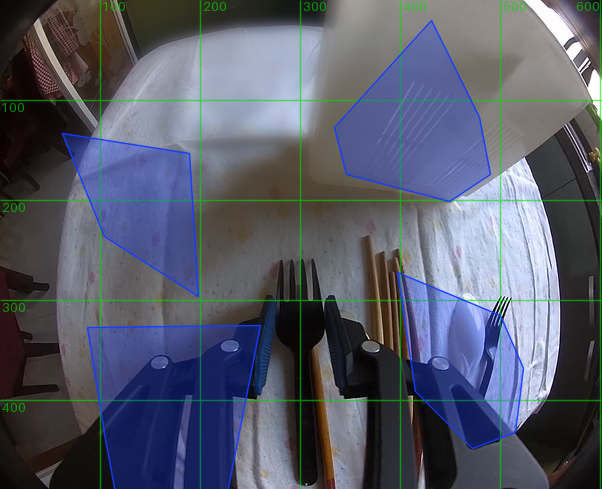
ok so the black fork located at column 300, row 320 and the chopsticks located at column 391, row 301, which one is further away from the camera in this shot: chopsticks
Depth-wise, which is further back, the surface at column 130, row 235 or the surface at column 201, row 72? surface at column 201, row 72
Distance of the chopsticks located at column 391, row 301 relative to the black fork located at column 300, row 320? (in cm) 6.3
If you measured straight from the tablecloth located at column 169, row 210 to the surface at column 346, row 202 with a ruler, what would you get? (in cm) 12.2
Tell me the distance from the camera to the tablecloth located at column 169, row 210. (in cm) 14.1
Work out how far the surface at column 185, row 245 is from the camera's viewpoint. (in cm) 13.7
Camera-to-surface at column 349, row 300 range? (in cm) 13.8
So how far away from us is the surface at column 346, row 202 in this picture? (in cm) 15.4
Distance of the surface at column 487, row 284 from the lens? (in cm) 15.2
